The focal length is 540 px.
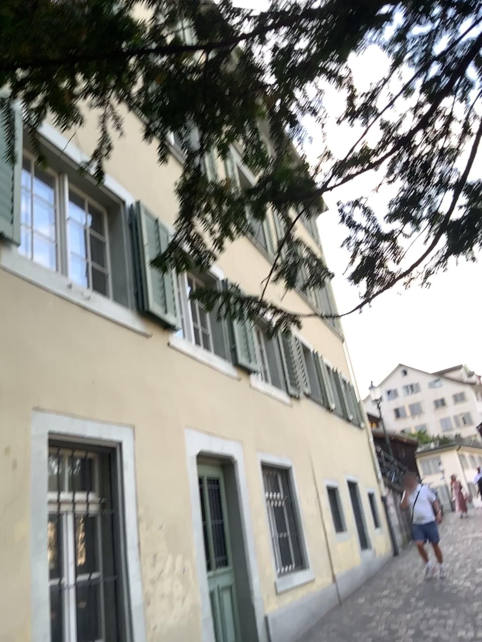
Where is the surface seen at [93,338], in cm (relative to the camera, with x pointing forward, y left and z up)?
(428, 119, -15)

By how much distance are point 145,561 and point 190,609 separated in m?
0.74

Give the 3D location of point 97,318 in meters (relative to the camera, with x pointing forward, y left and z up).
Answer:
(4.41, 1.18, 0.01)

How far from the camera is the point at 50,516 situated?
363 centimetres

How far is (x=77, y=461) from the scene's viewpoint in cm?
393

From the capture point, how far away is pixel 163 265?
1.25m

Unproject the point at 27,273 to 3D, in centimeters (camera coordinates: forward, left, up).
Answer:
(373, 149, 32)

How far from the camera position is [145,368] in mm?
4941

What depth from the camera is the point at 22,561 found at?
3.05 metres

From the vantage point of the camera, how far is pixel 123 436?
4.25 m

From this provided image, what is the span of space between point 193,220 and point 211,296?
1.82ft

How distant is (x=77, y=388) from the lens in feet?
13.0

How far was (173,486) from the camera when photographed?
4.77m

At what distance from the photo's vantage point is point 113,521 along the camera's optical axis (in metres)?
4.06
